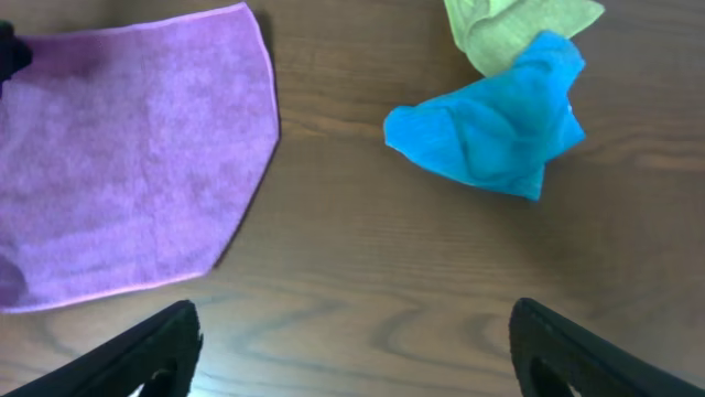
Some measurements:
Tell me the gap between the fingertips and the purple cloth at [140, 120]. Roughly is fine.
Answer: 40 cm
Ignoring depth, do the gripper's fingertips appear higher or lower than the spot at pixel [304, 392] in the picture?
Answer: higher
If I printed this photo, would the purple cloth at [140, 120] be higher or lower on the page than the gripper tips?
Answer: higher
